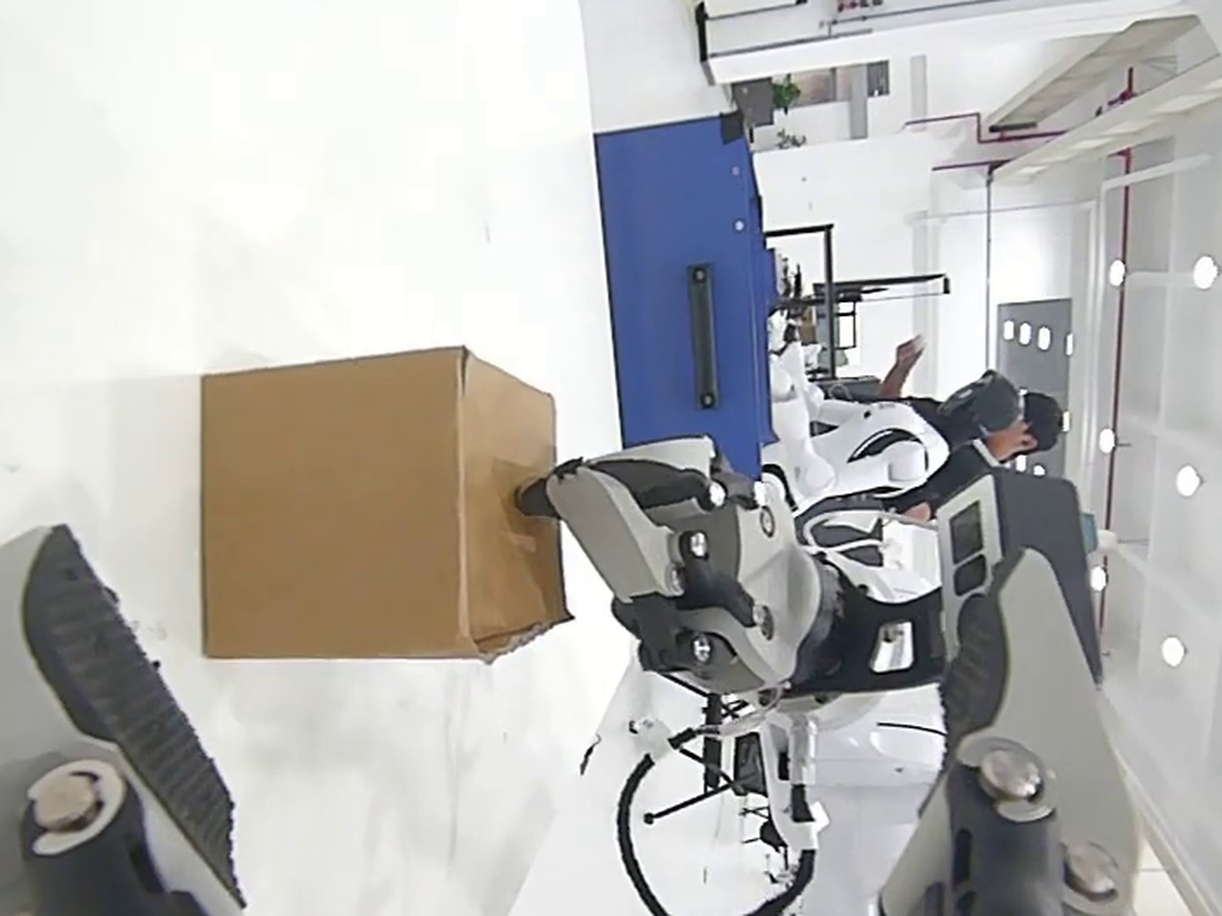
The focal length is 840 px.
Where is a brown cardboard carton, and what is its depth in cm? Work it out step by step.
Location: (362, 525)
Edge pixels: (202, 512), (512, 502)
Apparent size = sqrt((512 - 202)^2 + (512 - 502)^2) = 310 px
Real size: about 8.6 cm
Distance from the camera = focal length * real size / apparent size = 840 * 8.6 / 310 = 23.3 cm
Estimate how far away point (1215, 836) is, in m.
6.172
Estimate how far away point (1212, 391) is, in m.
5.803
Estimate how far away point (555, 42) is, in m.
0.599
